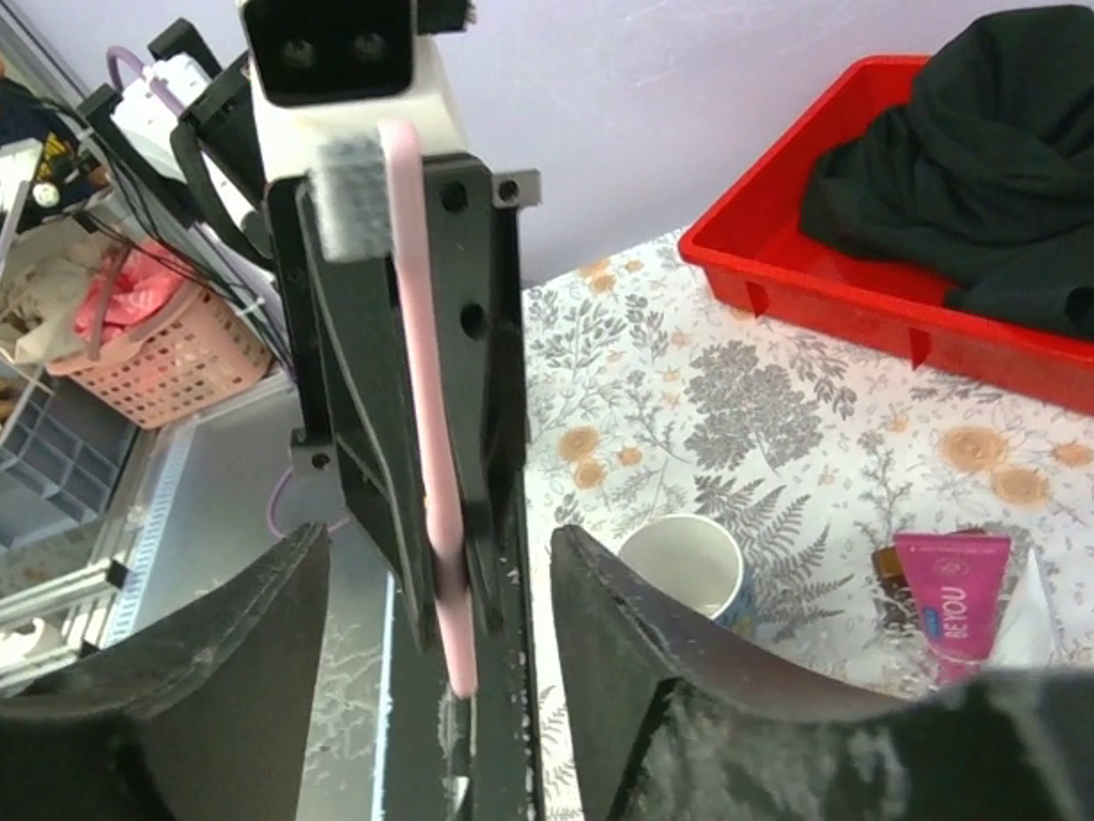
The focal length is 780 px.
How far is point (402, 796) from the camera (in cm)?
57.2
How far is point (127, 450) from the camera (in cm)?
113.1
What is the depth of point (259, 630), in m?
0.09
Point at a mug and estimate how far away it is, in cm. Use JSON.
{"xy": [680, 552], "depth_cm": 50.2}
